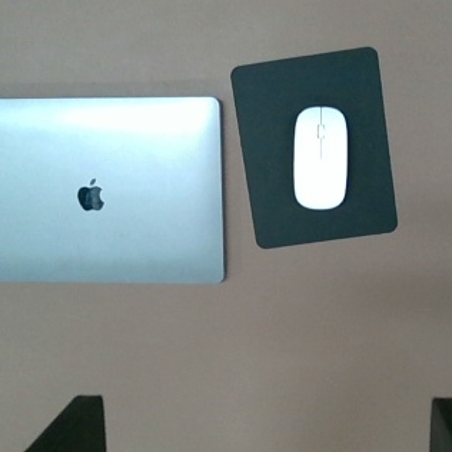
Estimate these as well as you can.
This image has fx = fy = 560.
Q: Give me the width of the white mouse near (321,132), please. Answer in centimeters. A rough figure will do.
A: 6
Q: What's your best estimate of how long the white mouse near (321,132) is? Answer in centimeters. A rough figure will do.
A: 11
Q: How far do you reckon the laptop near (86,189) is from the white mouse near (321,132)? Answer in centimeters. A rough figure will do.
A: 28
